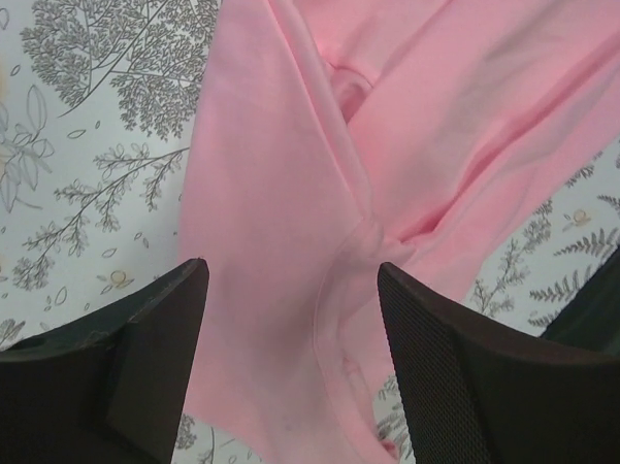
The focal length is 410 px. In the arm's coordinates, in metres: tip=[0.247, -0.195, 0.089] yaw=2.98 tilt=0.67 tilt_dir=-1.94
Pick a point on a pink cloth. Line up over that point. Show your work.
Pink cloth: pixel (391, 113)
Spot straight below the gripper: (276, 239)
Gap right in the image ~ 0.052 m
Gap up in the image ~ 0.057 m
Image right, in the arm's axes = (cos(yaw), sin(yaw)) = (cos(2.98), sin(2.98)) = (-0.987, 0.161)
Image up, in the arm's axes = (-sin(yaw), cos(yaw)) = (-0.161, -0.987)
Move = gap right * image right + gap up * image up = 0.052 * (-0.987, 0.161) + 0.057 * (-0.161, -0.987) = (-0.061, -0.048) m
Goal = tip + move = (0.247, -0.195) + (-0.061, -0.048) = (0.186, -0.243) m
Distance to move = sqrt((-0.061)**2 + (-0.048)**2) = 0.078 m
Lined up before the move (within 0.02 m)? 0.078 >= 0.02, so no
